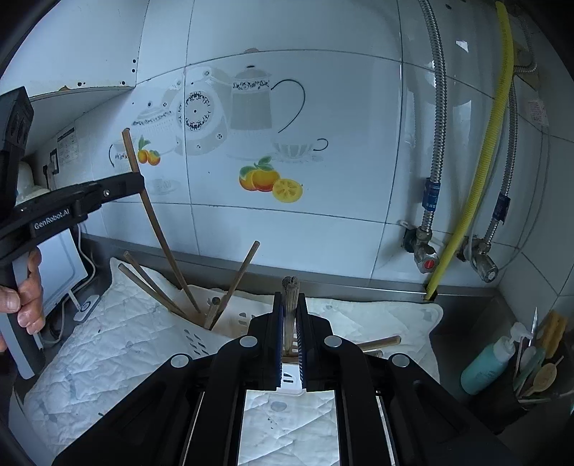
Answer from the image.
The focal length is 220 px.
(1) I'm wondering how far the surface at 322,329 is from the surface at 103,210.
Solution: Roughly 24.1 inches.
(2) how far between the surface at 196,223 and the surface at 441,190
Solution: Roughly 16.6 inches.
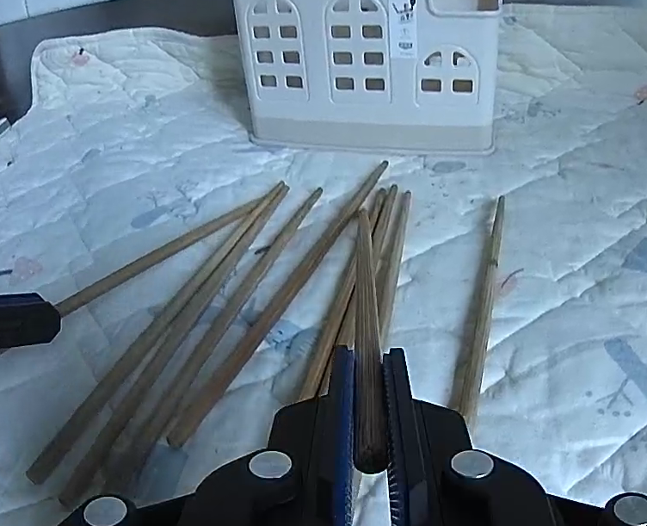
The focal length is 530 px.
(3) I'm wondering how far the surface at 546,467 is from the surface at 578,221.
Solution: Roughly 6.7 inches.
(4) how far between the surface at 319,157 and the surface at 40,425
Solution: Roughly 10.3 inches.
